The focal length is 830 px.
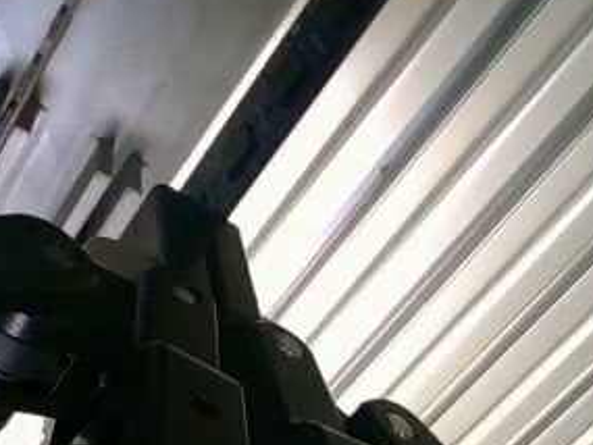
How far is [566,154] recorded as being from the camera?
28.3 cm

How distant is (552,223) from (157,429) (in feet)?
0.769

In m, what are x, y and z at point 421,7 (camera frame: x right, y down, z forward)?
(0.035, -0.062, 0.252)

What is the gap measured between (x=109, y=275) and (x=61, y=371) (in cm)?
1.6

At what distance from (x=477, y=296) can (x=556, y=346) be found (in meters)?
0.041

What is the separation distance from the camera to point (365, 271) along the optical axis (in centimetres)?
29.0

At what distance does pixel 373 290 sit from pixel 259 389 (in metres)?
0.184

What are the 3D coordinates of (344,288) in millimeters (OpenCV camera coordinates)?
(16, 23, 291)

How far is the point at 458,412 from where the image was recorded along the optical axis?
324mm

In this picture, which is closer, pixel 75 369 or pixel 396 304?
pixel 75 369

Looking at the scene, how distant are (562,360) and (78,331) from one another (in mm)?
254

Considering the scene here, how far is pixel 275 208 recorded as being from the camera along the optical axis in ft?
0.896

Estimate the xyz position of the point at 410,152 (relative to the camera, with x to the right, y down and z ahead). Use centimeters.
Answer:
(3.5, -2.2, 27.3)

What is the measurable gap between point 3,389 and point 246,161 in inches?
2.58

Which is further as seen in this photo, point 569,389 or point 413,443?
point 569,389

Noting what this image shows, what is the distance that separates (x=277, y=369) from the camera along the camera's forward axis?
0.115 m

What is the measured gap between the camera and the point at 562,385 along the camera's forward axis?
32.6 centimetres

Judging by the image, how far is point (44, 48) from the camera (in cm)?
22.6

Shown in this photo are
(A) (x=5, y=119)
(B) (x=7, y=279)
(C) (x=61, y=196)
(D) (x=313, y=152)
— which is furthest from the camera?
(D) (x=313, y=152)

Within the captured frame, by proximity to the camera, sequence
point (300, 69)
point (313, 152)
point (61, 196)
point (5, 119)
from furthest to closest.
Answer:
point (313, 152) → point (61, 196) → point (5, 119) → point (300, 69)

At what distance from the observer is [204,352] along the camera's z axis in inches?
4.10

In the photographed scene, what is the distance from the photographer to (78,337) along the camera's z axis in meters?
0.103
